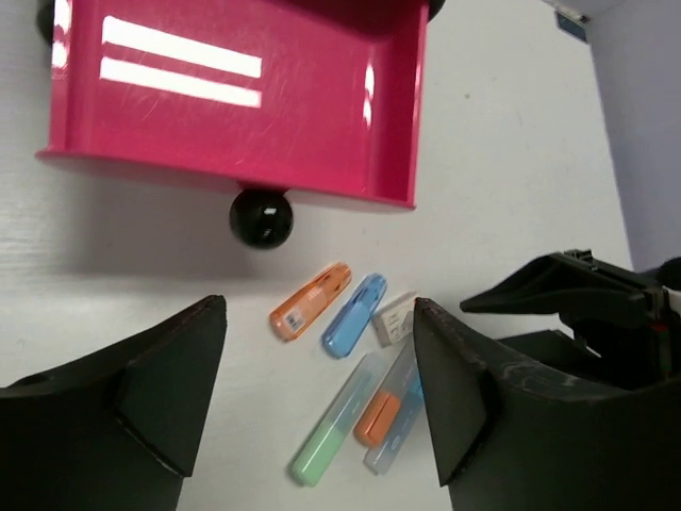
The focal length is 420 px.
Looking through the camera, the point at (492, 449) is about 2.9 in away.
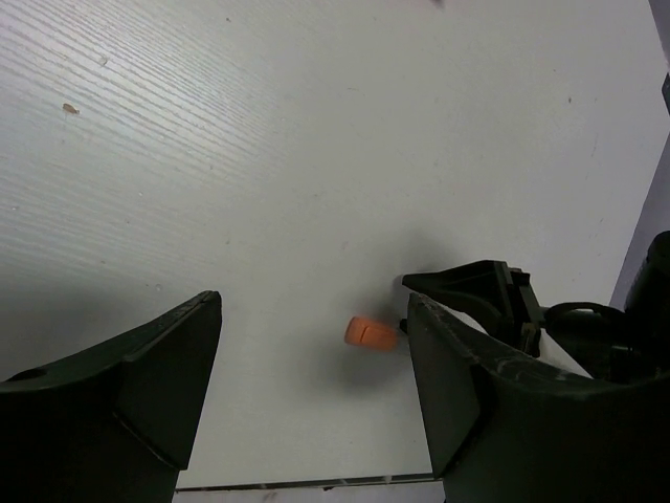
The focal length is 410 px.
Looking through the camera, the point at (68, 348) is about 8.7 in away.
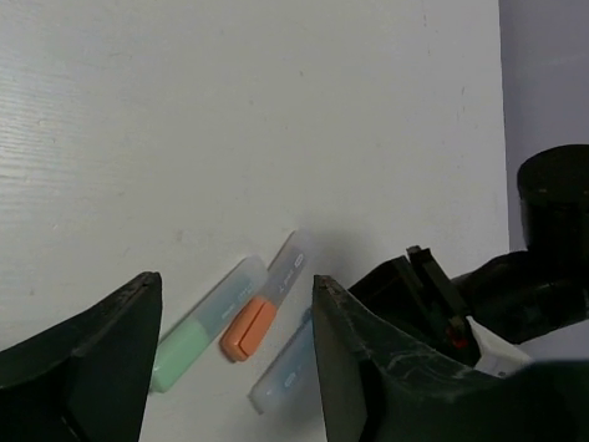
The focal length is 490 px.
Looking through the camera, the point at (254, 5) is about 14.9 in away.
